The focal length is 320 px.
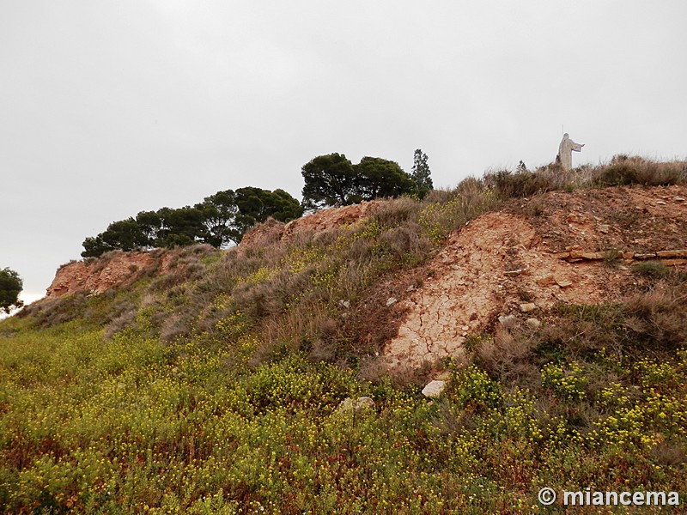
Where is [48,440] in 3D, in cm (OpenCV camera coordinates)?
(-342, 212, 368)

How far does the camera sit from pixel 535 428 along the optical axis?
3.62 m

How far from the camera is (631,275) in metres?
5.37

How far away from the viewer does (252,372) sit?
19.7 ft

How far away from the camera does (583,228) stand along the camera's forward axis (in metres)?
6.50

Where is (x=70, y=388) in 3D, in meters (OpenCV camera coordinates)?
(-4.88, 2.34, 5.68)

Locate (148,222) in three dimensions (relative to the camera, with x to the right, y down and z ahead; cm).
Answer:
(-1711, -306, 2792)

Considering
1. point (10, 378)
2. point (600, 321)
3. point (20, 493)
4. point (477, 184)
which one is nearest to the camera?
point (20, 493)

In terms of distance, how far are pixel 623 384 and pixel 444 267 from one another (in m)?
3.53

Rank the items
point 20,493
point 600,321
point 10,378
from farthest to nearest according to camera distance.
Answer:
point 10,378 > point 600,321 > point 20,493

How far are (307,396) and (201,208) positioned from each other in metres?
27.0

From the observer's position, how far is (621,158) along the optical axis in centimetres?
944

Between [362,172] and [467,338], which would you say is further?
[362,172]

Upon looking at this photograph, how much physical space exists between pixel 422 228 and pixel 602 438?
5.70m

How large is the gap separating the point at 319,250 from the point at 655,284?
781cm

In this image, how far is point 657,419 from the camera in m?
3.41

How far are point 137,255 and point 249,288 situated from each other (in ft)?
51.3

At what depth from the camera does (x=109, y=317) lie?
45.0ft

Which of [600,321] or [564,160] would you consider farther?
[564,160]

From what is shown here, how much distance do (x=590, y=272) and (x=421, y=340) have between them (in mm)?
3230

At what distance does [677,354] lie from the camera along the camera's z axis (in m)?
4.07

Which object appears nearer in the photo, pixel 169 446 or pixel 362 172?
pixel 169 446

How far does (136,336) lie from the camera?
9.66 metres
